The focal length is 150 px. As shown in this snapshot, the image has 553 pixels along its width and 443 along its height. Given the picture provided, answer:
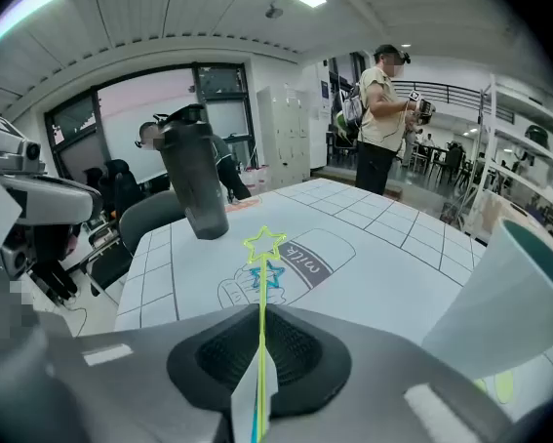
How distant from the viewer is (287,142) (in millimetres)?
2527

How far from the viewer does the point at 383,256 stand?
0.622 ft

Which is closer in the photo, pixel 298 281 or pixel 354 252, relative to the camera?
pixel 298 281

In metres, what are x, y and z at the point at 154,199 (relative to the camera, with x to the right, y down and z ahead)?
(-0.653, -0.129, 0.648)

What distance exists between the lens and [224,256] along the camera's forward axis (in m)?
0.214

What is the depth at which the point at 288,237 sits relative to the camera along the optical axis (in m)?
0.245

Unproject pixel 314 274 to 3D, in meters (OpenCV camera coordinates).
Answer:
(0.048, 0.065, 0.175)

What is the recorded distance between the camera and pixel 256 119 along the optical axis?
2490 mm

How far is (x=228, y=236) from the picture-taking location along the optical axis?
0.260m

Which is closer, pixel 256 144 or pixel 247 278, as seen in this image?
pixel 247 278

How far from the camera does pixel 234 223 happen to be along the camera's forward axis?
11.71 inches

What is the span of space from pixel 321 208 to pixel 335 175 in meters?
2.912

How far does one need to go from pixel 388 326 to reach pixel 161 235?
41.8 centimetres

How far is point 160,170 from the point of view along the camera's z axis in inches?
79.22

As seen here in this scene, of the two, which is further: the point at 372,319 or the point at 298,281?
the point at 298,281

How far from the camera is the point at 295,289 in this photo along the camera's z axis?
16.0 centimetres

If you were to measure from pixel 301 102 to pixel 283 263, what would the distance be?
3179 millimetres

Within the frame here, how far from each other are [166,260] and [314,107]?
390.6cm

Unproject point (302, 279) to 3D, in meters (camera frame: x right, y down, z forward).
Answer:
(0.032, 0.070, 0.170)

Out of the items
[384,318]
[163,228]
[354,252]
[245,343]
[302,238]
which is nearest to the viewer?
[245,343]

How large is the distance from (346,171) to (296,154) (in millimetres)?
1124

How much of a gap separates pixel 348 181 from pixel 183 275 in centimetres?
300.1

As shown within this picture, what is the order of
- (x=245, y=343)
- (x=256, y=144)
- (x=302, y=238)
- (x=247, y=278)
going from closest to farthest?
1. (x=245, y=343)
2. (x=247, y=278)
3. (x=302, y=238)
4. (x=256, y=144)
